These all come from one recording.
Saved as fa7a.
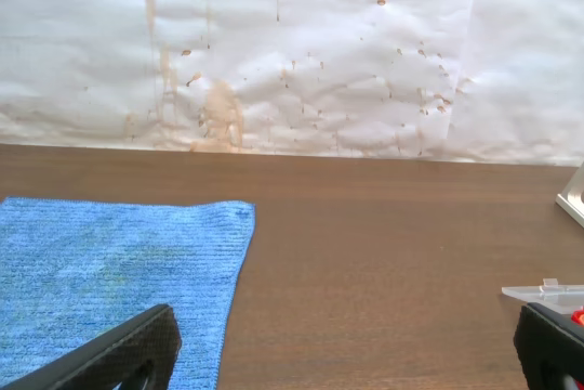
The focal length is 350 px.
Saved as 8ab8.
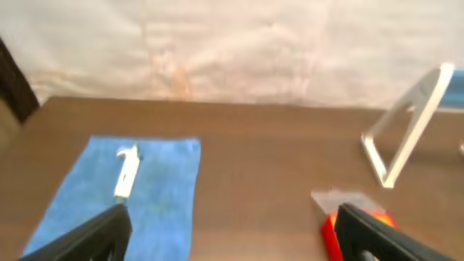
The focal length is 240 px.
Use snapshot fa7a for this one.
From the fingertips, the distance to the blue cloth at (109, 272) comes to 31.0 centimetres.
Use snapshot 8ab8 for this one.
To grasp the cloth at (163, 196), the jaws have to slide left.
